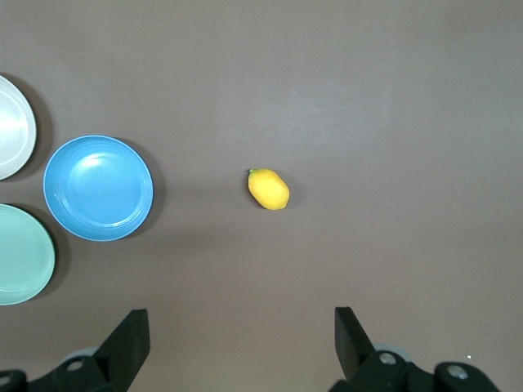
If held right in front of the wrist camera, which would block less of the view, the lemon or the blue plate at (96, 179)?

the lemon

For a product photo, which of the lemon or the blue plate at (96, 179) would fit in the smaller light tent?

the lemon

